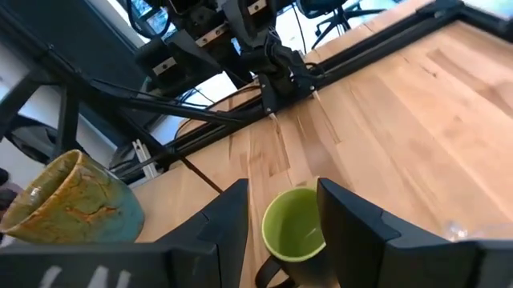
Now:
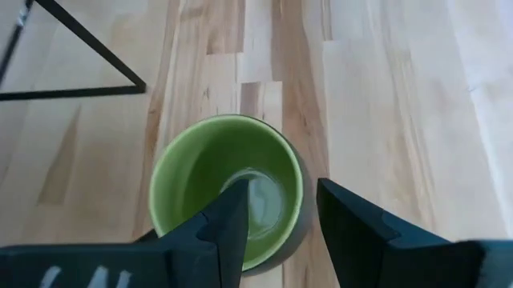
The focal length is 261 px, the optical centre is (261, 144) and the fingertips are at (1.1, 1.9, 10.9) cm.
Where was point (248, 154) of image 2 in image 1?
[311, 216]
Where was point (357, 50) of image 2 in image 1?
[357, 142]
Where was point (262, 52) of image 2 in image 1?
[302, 163]
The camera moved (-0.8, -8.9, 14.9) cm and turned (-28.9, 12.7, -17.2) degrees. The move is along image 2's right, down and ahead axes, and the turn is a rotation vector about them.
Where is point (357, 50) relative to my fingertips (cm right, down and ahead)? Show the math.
Match in image 1: (357, 142)
Lens distortion: small
With the camera's turn undone = (357, 142) rotated by (28.9, -12.7, 17.2) degrees = (319, 27)
Shift in x = 319 - 357 = -38 px
Pixels from centre = 319 - 261 = 58 px
Depth = (focal length * move right - pixels from centre * move ahead) / shift = (261 * (-0.8) - 58 * 14.9) / (-38) = (-208.8 - 864.2) / (-38) = -1073 / (-38) = 28.2 cm
Right of the camera = (x - centre x) * depth / focal length = (357 - 261) * 28.2 / 261 = 10.4 cm
Down from the camera = (y - centre y) * depth / focal length = (50 - 144) * 28.2 / 261 = -10.2 cm
From the fingertips = (right, down, depth) - fingertips = (10.4, -10.2, 28.2) - (1.1, 1.9, 10.9) = (9.3, -12.1, 17.3) cm
Between the fingers? no
